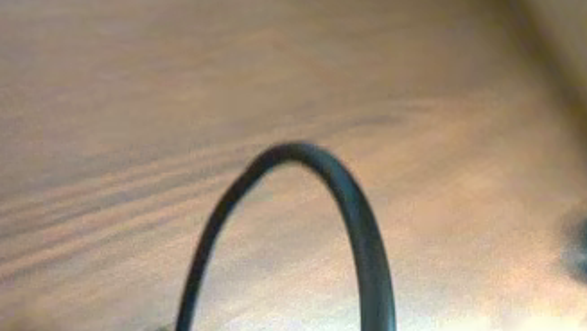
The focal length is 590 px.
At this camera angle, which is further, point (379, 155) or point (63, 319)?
point (379, 155)

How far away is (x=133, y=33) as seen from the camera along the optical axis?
1.443 ft

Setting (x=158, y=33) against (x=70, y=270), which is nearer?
(x=70, y=270)

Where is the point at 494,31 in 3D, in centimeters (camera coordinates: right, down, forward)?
(26.7, -17.8, 74.7)

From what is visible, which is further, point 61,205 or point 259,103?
point 259,103

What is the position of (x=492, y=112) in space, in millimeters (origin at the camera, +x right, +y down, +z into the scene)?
(232, -62, 654)

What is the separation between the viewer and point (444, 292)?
47.3cm

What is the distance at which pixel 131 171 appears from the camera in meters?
0.388

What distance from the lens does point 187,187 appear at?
0.403 meters

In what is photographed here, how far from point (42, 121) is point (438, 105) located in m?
0.376

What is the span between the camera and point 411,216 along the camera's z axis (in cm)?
49.5

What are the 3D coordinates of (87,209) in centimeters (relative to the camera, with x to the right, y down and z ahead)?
(-11.7, 2.6, 36.1)

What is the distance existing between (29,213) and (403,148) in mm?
312

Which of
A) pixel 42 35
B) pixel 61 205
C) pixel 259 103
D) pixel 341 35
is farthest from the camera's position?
pixel 341 35

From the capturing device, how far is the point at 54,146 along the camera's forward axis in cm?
36.9

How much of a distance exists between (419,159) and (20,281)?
0.341 m

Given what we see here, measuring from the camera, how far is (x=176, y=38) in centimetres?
45.9

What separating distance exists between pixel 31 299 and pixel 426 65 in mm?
445

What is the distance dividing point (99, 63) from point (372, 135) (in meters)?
0.228

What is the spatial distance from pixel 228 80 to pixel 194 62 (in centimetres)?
2.8

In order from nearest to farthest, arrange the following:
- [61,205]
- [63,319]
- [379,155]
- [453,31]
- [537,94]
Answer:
[63,319] < [61,205] < [379,155] < [453,31] < [537,94]

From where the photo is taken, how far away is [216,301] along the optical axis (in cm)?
36.5

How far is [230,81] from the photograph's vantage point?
467mm
